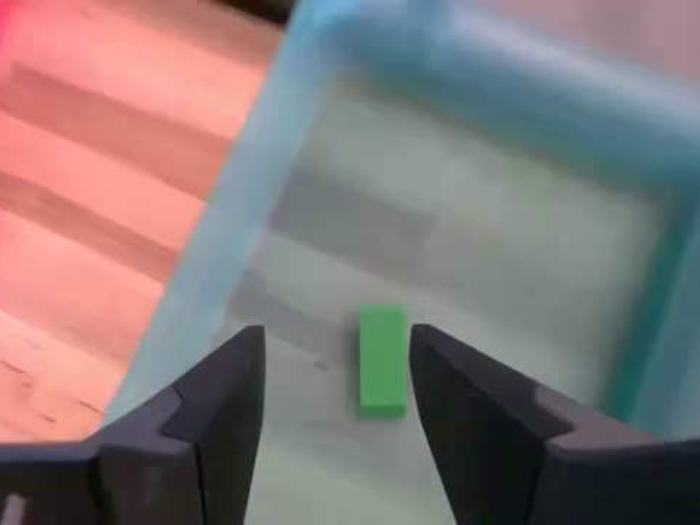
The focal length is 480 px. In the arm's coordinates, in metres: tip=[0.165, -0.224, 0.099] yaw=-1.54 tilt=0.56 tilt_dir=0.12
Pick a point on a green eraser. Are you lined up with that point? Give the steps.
Green eraser: pixel (379, 359)
Where the gripper would land: (337, 354)
Offset right in the image ≈ 0.019 m
Offset up in the image ≈ -0.003 m
Image right, in the arm's axes = (cos(yaw), sin(yaw)) = (cos(-1.54), sin(-1.54)) = (0.031, -1.000)
Image up, in the arm's axes = (-sin(yaw), cos(yaw)) = (1.000, 0.031)
Move = offset right · image right + offset up · image up = 0.019 · (0.031, -1.000) + (-0.003) · (1.000, 0.031) = (-0.002, -0.019) m
Goal = tip + move = (0.165, -0.224) + (-0.002, -0.019) = (0.163, -0.243) m
Length of the move = √((-0.002)² + (-0.019)²) = 0.019 m
Lined up (within 0.02 m)? 0.019 < 0.02, so yes
